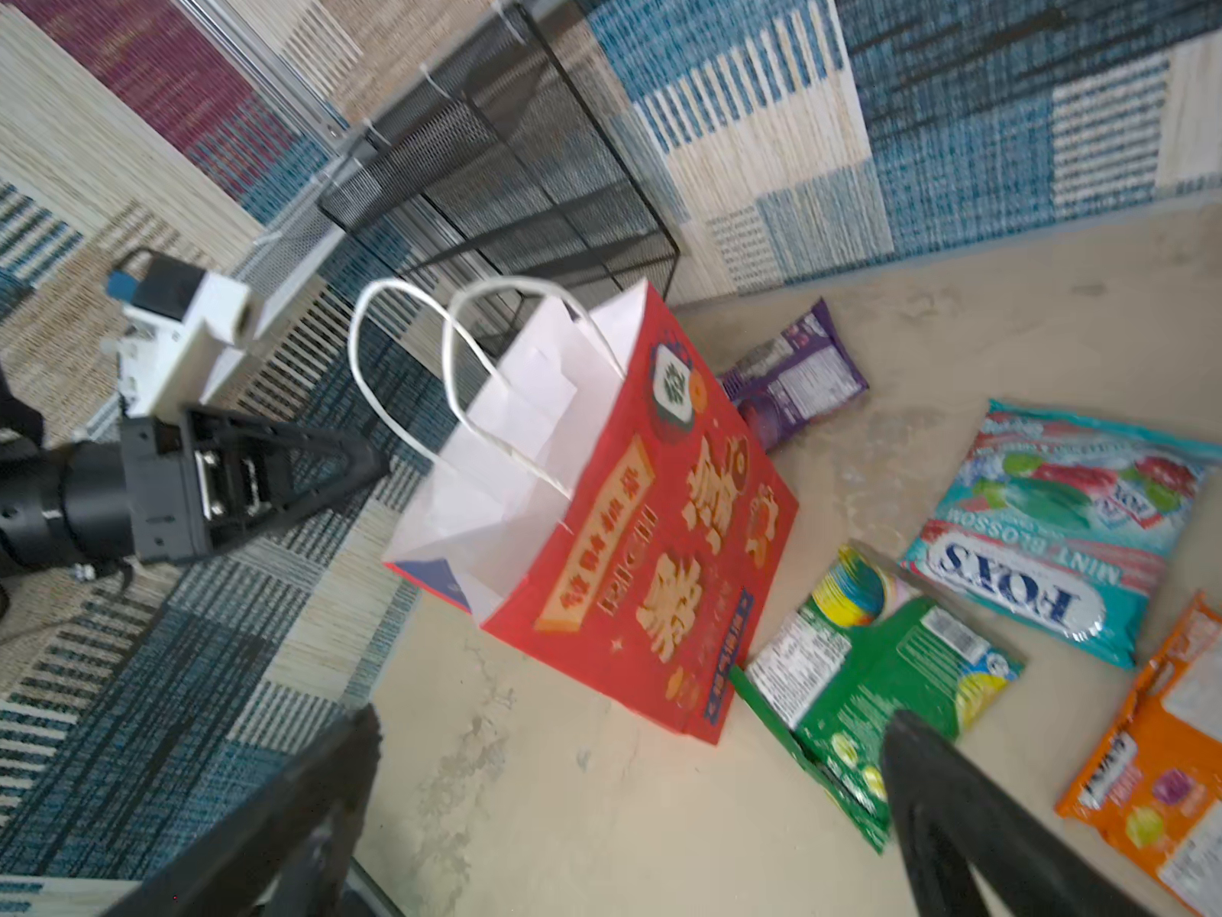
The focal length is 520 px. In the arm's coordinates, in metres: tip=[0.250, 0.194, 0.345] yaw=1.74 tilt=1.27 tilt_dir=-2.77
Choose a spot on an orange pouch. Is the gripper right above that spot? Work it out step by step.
Orange pouch: pixel (1220, 785)
Going straight down, the gripper lands at: (934, 888)
Offset right in the image: about 0.143 m
Offset up in the image: about 0.027 m
Image right, in the arm's axes = (cos(yaw), sin(yaw)) = (cos(1.74), sin(1.74)) = (-0.168, 0.986)
Image up, in the arm's axes = (-sin(yaw), cos(yaw)) = (-0.986, -0.168)
Move = offset right * image right + offset up * image up = 0.143 * (-0.168, 0.986) + 0.027 * (-0.986, -0.168) = (-0.051, 0.136) m
New position = tip + move = (0.250, 0.194) + (-0.051, 0.136) = (0.199, 0.330) m
Length of the move = sqrt((-0.051)^2 + 0.136^2) = 0.145 m
Lined up (within 0.02 m)? 0.145 >= 0.02, so no
